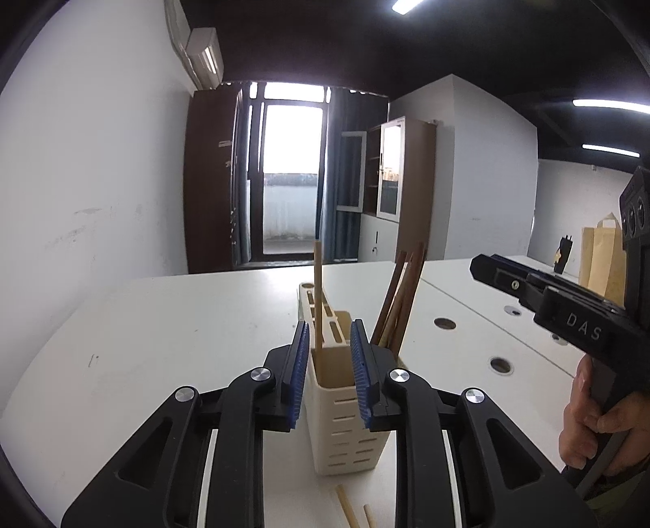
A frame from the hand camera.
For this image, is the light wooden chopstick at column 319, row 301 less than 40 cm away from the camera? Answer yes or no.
yes
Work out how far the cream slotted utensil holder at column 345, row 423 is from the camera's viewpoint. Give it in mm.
170 mm.
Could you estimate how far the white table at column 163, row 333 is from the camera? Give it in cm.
The depth is 43.3 cm.
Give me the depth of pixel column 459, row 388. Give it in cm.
Somewhere near 33.9 cm.
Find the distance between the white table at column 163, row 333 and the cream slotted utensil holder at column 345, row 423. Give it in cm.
Just about 45.1 cm.
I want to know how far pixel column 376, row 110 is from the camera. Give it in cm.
Somewhere near 282.2 cm.
